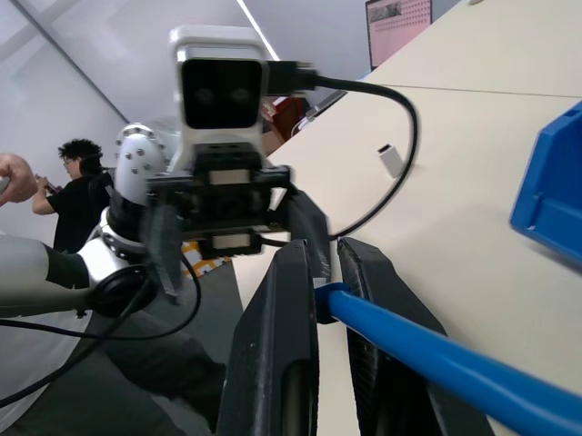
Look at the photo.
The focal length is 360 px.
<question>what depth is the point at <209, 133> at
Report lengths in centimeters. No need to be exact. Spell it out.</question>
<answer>nineteen centimetres</answer>
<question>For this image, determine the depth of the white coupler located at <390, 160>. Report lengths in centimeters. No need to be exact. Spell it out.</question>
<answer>thirty-nine centimetres</answer>
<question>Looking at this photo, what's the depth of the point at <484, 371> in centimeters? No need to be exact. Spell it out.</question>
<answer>five centimetres</answer>
